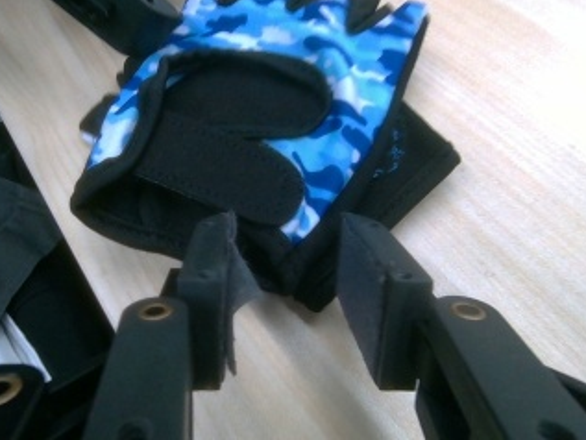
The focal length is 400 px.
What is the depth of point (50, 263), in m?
0.223
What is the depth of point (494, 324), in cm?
6.3
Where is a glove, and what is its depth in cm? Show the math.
Location: (250, 121)
Edge pixels: (134, 75), (436, 180)
Size in the image = √((436 - 134)² + (180 - 75)²) = 320 px
Real size ≈ 9.6 cm
Distance from the camera = focal length × real size / size in the image = 400 × 9.6 / 320 = 12.0 cm
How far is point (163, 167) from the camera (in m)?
0.107
